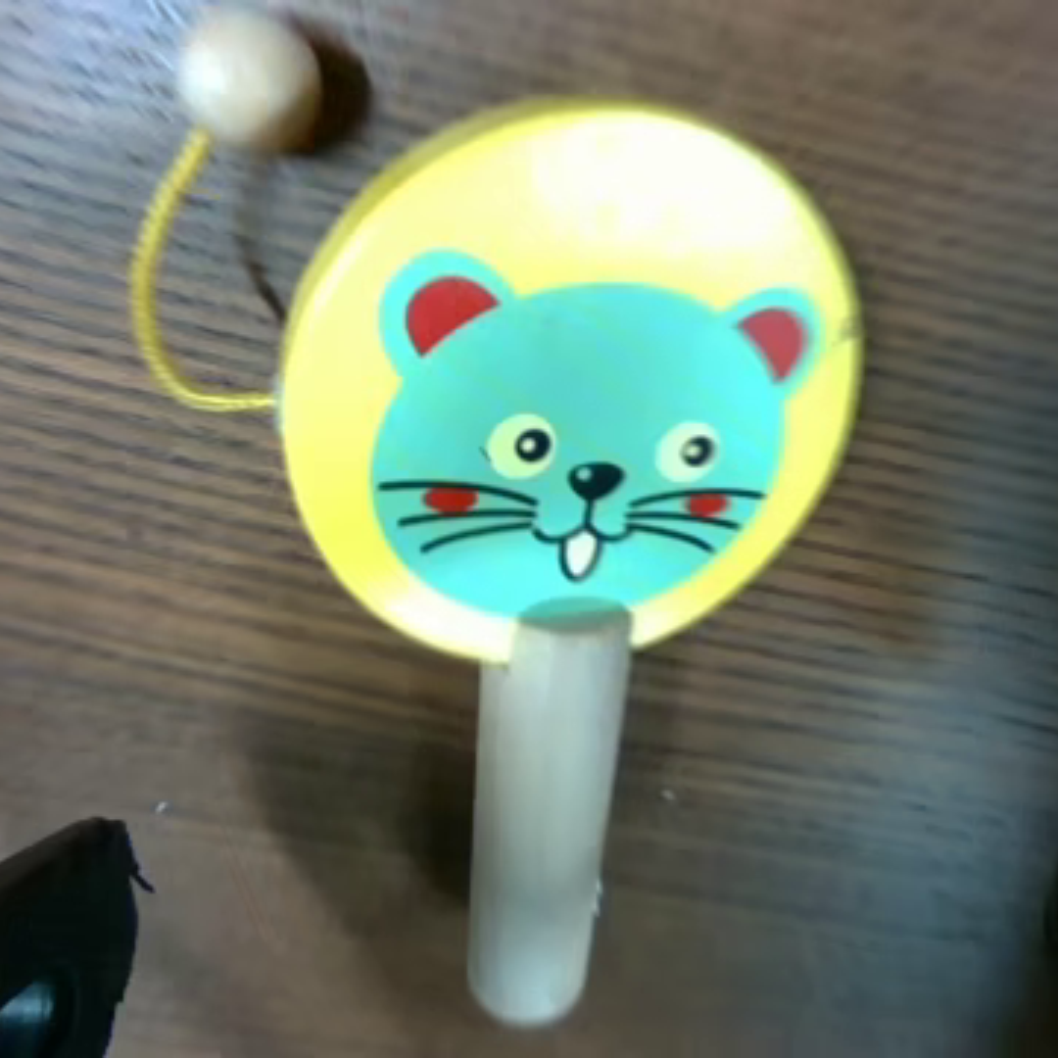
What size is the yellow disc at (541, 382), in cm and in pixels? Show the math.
Actual span ~ 4.9 cm
Endpoints: (283, 382), (856, 382)
Span in pixels = 856 - 283 = 573 px
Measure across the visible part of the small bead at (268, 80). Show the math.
Actual span ~ 1.1 cm
Endpoints: (180, 80), (318, 80)
Span in pixels = 318 - 180 = 138 px
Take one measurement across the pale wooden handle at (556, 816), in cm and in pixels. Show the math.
Actual span ~ 1.4 cm
Endpoints: (478, 807), (606, 823)
Span in pixels = sqrt((606 - 478)**2 + (823 - 807)**2) = 129 px
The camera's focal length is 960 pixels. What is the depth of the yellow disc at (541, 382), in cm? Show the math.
Distance = focal length * actual span / span in pixels = 960 * 4.9 / 573 = 8.2 cm
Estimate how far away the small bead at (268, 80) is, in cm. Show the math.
Distance = focal length * actual span / span in pixels = 960 * 1.1 / 138 = 7.7 cm
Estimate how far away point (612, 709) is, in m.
0.10
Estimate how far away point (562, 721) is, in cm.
9.4
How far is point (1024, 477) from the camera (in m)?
0.10
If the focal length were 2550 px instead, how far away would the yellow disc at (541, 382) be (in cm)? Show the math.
Distance = focal length * actual span / span in pixels = 2550 * 4.9 / 573 = 21.8 cm
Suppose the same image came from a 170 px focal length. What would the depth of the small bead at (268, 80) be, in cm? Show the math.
Distance = focal length * actual span / span in pixels = 170 * 1.1 / 138 = 1.4 cm
